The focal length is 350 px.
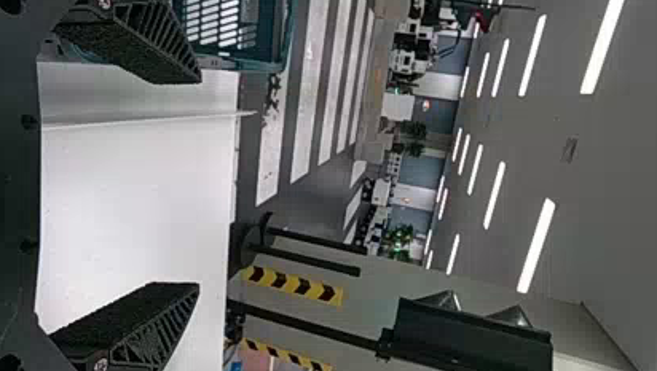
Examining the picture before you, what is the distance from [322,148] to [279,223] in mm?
1325

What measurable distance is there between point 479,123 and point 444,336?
27.624 ft

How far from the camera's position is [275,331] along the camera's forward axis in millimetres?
2726

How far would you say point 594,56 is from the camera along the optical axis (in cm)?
344.0

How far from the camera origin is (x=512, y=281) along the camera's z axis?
443.4cm

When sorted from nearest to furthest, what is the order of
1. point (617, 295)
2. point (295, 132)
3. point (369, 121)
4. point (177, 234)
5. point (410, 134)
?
point (177, 234) < point (617, 295) < point (295, 132) < point (369, 121) < point (410, 134)

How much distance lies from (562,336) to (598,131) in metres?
1.932

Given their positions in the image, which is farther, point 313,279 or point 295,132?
point 295,132

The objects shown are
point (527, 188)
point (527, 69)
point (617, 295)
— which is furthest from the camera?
point (527, 69)

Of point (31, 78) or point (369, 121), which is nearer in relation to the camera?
point (31, 78)

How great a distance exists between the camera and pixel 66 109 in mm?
340

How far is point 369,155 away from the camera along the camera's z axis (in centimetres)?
674.5

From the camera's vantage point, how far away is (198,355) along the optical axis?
0.688 m

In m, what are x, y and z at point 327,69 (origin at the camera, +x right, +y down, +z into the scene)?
(-0.010, -1.288, 3.811)

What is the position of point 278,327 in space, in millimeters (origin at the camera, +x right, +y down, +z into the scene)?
(-394, 1113, 2710)

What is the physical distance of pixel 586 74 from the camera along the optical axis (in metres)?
3.575

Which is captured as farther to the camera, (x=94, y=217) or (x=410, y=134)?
(x=410, y=134)

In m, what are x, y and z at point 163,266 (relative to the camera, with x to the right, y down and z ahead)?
(-0.255, 0.126, 0.533)

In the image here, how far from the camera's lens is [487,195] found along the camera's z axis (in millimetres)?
6706

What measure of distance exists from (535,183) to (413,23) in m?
5.525

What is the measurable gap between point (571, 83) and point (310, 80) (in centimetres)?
302.4

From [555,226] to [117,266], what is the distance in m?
4.109

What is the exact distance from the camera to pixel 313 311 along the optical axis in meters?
2.606
